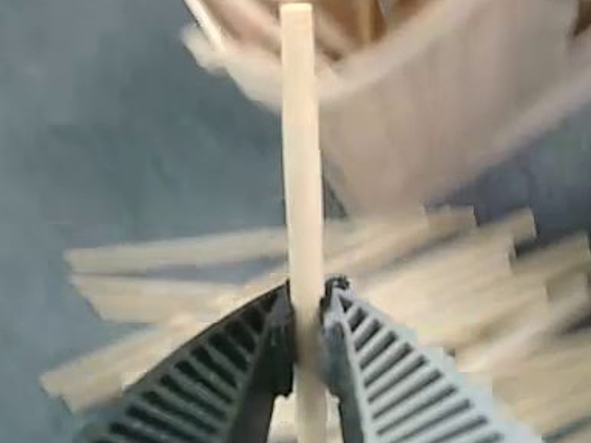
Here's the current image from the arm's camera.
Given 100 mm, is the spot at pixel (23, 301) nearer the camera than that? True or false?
False
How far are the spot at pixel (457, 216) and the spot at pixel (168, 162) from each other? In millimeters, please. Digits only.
139
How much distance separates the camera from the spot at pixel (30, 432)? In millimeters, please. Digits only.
327
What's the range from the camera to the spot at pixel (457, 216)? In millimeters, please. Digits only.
297
